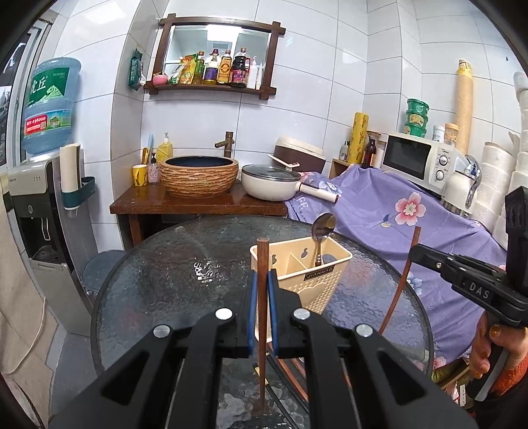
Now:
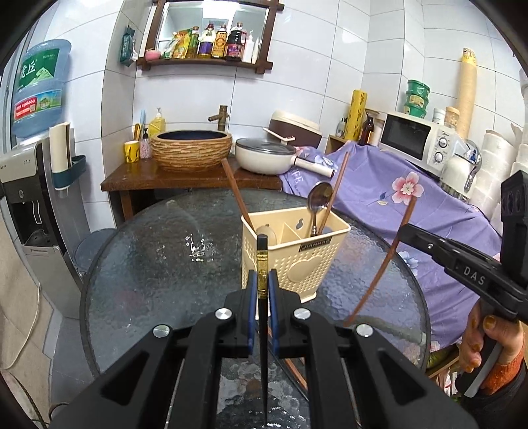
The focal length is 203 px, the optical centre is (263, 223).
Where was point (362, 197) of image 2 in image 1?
[366, 221]
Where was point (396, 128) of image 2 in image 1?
[397, 148]
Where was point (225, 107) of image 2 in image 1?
[231, 134]
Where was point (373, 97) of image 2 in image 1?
[374, 119]
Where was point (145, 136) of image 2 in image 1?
[153, 160]
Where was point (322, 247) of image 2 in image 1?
[326, 274]
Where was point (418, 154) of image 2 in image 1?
[420, 174]
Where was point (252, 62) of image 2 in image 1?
[257, 88]
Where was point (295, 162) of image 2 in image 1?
[300, 188]
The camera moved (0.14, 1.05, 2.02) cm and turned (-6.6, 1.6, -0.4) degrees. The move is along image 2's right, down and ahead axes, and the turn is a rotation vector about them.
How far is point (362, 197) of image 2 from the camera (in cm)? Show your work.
In image 1: (366, 221)
Lens distortion: too large to triangulate
Depth by eye ~ 83.5 cm
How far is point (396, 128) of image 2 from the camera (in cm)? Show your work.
In image 1: (397, 148)
Lens distortion: too large to triangulate
Depth by eye ~ 84.6 cm
